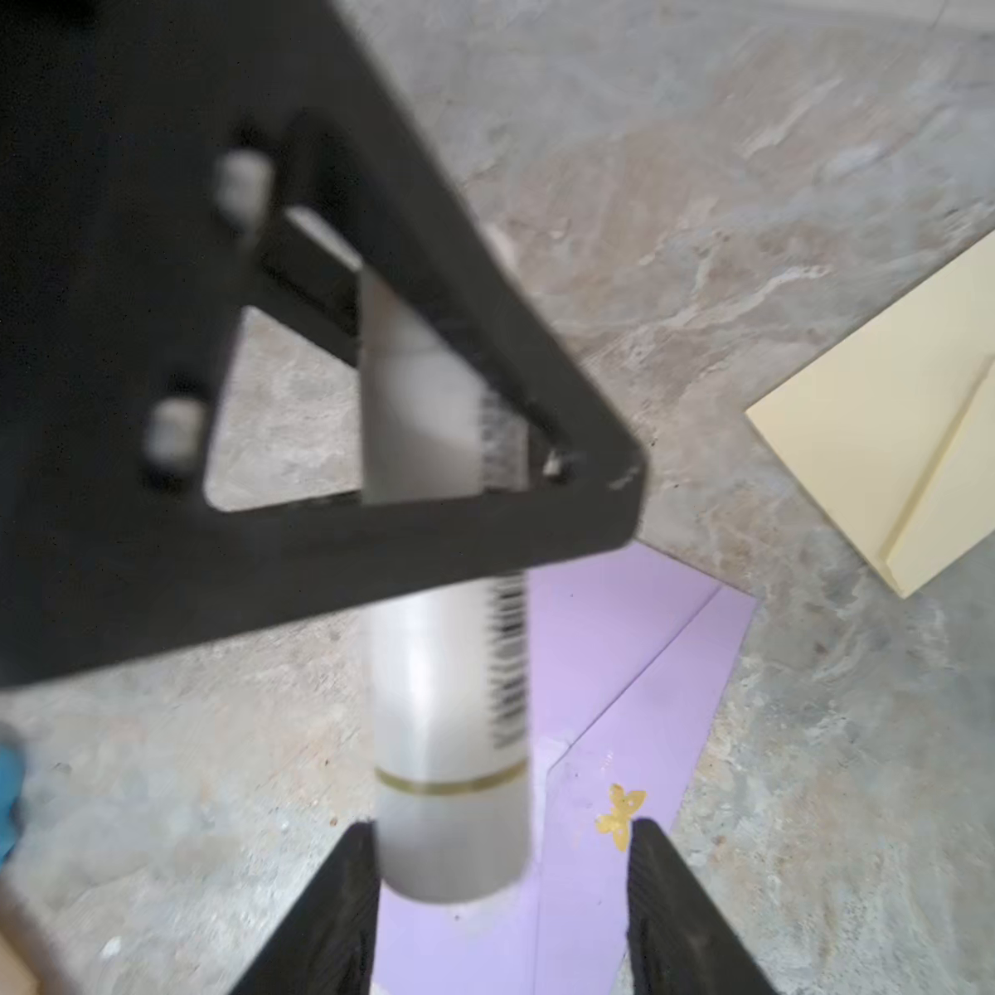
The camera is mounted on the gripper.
Question: Considering only the white glue stick at 462,861 and the gold butterfly at 611,823, is the gold butterfly at 611,823 in the foreground or the background?
Answer: the background

Question: If this shot were printed on clear film and looked at from the front, would the purple envelope at 638,627 appear on the right or left of the white glue stick at 462,861?
Answer: right

Question: Trimming the picture from its left side, which would disappear sooner: the white glue stick at 462,861 or the purple envelope at 638,627?
Answer: the white glue stick

Question: After applying np.flipud to the image, which would appear lower, the gold butterfly at 611,823 or the purple envelope at 638,627?
Answer: the purple envelope

Question: Which of the purple envelope at 638,627 or the gold butterfly at 611,823 would a wiper moving downward from the image's top border reach sooner?
Answer: the purple envelope

